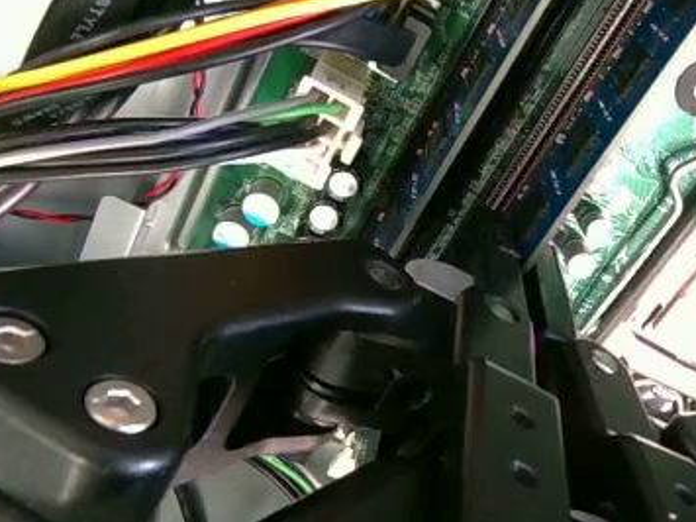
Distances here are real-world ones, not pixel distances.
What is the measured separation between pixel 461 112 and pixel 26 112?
71mm

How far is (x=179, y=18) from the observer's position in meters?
0.108

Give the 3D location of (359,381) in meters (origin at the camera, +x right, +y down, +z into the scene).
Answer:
(0.002, 0.017, 0.112)

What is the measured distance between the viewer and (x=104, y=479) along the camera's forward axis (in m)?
0.071

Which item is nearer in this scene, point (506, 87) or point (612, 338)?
point (506, 87)

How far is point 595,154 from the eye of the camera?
0.146 meters

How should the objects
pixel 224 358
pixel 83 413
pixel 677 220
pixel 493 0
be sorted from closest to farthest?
pixel 83 413 → pixel 224 358 → pixel 493 0 → pixel 677 220

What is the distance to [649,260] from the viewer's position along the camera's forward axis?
0.170 meters

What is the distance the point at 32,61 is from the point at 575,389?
0.091 metres

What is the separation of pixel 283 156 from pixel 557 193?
0.055 metres

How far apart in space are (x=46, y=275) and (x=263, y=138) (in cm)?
5.1

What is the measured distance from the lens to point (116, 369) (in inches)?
3.16

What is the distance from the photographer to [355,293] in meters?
0.110

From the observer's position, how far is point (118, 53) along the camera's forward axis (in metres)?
0.109

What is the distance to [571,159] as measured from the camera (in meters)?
0.153

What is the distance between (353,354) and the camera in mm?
110

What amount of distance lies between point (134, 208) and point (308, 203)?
4.5 cm

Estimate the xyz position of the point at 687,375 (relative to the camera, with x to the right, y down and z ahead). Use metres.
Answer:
(0.084, 0.028, 0.182)

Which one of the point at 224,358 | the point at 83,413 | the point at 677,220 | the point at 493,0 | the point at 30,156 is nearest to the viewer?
the point at 83,413

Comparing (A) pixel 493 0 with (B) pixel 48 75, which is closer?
(B) pixel 48 75

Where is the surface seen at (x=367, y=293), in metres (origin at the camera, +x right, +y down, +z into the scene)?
(0.003, 0.005, 0.111)

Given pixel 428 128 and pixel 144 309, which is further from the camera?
pixel 428 128

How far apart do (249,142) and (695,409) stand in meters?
0.133
